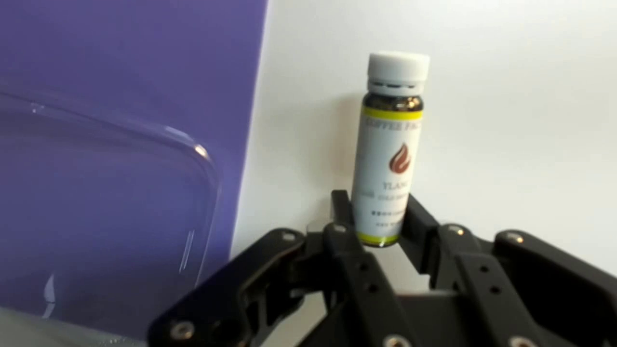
From where the picture was taken, the bottle at pixel (388, 164) is about 0.14 meters away.
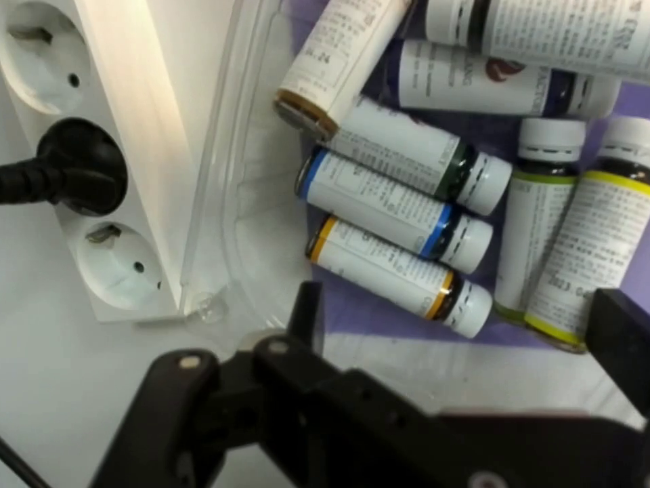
From where the picture was taken, the black plug at pixel (82, 165) is about 0.20 meters away.
